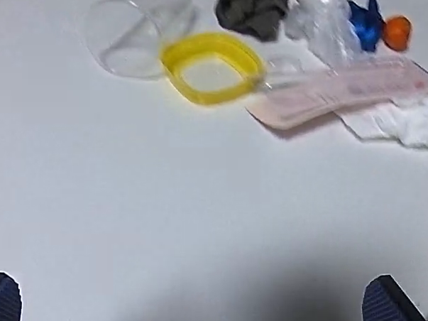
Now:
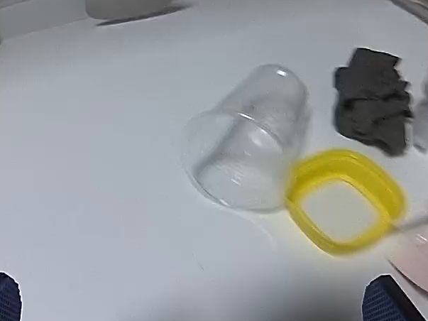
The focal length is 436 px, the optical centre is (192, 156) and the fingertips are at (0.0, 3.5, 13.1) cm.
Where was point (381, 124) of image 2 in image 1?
[253, 16]
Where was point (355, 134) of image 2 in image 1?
[232, 25]
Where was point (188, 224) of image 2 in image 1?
[92, 90]
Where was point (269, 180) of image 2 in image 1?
[155, 57]
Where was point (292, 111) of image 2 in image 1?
[178, 8]
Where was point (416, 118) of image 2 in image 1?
[288, 14]
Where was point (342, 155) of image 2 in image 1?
[215, 37]
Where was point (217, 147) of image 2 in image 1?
[120, 39]
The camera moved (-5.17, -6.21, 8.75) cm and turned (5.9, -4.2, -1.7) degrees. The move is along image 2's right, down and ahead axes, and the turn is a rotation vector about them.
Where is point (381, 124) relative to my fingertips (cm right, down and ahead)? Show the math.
In image 1: (253, 16)
Lens distortion: too large to triangulate
Depth by eye ~ 30.0 cm
Right of the camera ~ 14.0 cm
Down from the camera ~ -2.3 cm
Offset = (right, down, depth) - fingertips = (14.0, -2.3, 30.0) - (0.0, 3.5, 13.1) = (14.0, -5.8, 16.9) cm
Between the fingers? no
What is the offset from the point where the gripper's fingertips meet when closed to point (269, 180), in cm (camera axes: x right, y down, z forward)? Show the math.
In image 1: (155, 57)
Lens distortion: small
Corrected for the turn = (155, 57) rotated by (-5.9, 4.2, 1.7) degrees = (190, 103)
Disparity in x = 190 - 269 = -79 px
Pixels from centre = 190 - 192 = -2 px
Depth = (focal length * move right - pixels from centre * move ahead) / disparity = (436 * (-5.17) - (-2) * 8.75) / (-79) = (-2254.12 - (-17.5)) / (-79) = -2236.62 / (-79) = 28.3 cm
Right of the camera = (x - centre x) * depth / focal length = (269 - 192) * 28.3 / 436 = 5.0 cm
Down from the camera = (y - centre y) * depth / focal length = (180 - 156) * 28.3 / 436 = 1.6 cm
Offset = (right, down, depth) - fingertips = (5.0, 1.6, 28.3) - (0.0, 3.5, 13.1) = (5.0, -1.9, 15.2) cm
Between the fingers? no
